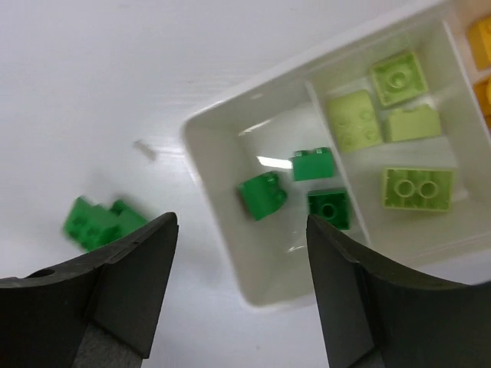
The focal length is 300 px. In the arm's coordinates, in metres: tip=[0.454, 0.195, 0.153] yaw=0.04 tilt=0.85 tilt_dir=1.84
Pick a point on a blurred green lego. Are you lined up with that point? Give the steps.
Blurred green lego: at (100, 222)
Where the gripper would land, going straight down: (276, 199)
Offset right in the picture: about -0.155 m
Offset up in the picture: about -0.023 m
Picture right, in the arm's axes = (cos(yaw), sin(yaw)) = (cos(0.04), sin(0.04)) = (0.999, 0.040)
Picture up, in the arm's axes = (-sin(yaw), cos(yaw)) = (-0.040, 0.999)
Move = offset right * picture right + offset up * picture up = -0.155 * (0.999, 0.040) + (-0.023) * (-0.040, 0.999) = (-0.154, -0.029) m
New position = tip + move = (0.454, 0.195) + (-0.154, -0.029) = (0.300, 0.166) m
Length of the move = sqrt((-0.154)^2 + (-0.029)^2) = 0.157 m
Lined up (within 0.02 m)? 0.157 >= 0.02, so no
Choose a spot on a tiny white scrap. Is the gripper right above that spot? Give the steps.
Tiny white scrap: at (144, 149)
Where the gripper would land, going straight down: (276, 199)
Offset right in the picture: about -0.142 m
Offset up in the picture: about 0.044 m
Picture right, in the arm's axes = (cos(yaw), sin(yaw)) = (cos(0.04), sin(0.04)) = (0.999, 0.040)
Picture up, in the arm's axes = (-sin(yaw), cos(yaw)) = (-0.040, 0.999)
Move = offset right * picture right + offset up * picture up = -0.142 * (0.999, 0.040) + 0.044 * (-0.040, 0.999) = (-0.144, 0.038) m
New position = tip + move = (0.454, 0.195) + (-0.144, 0.038) = (0.310, 0.233) m
Length of the move = sqrt((-0.144)^2 + 0.038^2) = 0.149 m
Lined up (within 0.02 m)? 0.149 >= 0.02, so no
